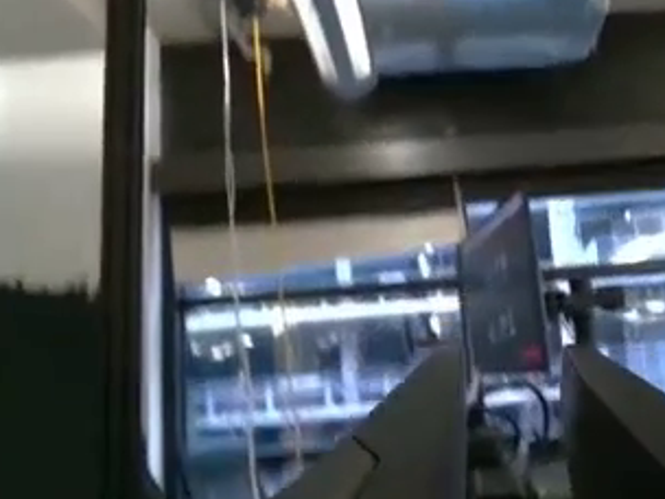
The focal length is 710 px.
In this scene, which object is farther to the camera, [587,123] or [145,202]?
[587,123]

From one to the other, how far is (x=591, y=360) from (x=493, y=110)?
12.304 ft

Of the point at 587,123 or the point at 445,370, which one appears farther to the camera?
the point at 587,123

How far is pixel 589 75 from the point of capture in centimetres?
362.8

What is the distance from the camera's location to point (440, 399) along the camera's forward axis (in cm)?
8.3

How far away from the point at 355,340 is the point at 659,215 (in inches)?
70.30

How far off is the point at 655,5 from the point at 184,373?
318.3 cm

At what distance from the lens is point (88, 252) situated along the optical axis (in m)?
3.769

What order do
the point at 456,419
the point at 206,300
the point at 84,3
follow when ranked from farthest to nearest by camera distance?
the point at 206,300
the point at 84,3
the point at 456,419

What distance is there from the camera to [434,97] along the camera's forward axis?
373.2 centimetres

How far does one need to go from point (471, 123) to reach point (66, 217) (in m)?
2.104

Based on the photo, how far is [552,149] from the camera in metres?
3.551

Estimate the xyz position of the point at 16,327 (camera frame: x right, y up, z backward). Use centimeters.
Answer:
(-139.4, -35.1, -345.5)

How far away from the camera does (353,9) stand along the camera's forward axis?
2393 millimetres

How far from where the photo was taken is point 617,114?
3.575 metres

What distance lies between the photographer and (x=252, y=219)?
3886 mm

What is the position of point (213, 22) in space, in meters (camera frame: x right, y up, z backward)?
(-0.599, 1.181, -3.852)

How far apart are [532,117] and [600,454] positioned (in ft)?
12.386

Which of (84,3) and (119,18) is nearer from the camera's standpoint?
(119,18)

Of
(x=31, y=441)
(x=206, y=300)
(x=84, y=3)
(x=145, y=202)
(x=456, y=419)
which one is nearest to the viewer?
(x=456, y=419)

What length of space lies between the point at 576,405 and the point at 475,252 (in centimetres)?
146.0

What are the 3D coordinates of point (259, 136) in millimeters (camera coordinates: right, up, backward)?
(-364, 593, -3851)

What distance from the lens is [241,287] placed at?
3.859 metres
